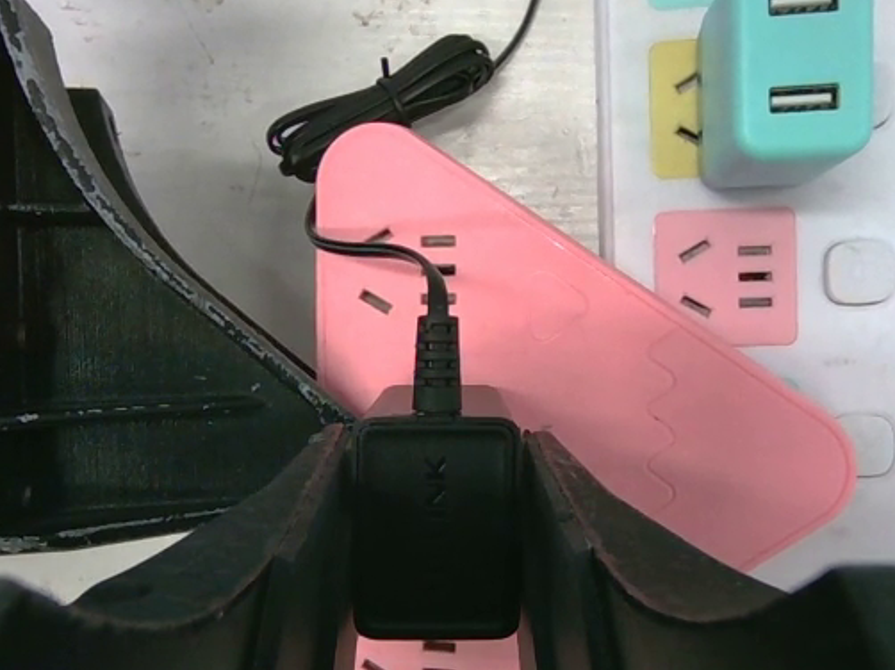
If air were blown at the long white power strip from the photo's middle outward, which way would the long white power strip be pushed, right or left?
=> right
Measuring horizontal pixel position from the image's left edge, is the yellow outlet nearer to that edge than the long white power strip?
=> yes
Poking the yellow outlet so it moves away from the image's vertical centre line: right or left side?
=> left
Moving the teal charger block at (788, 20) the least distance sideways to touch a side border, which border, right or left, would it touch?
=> right
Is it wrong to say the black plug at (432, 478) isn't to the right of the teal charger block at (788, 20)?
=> no
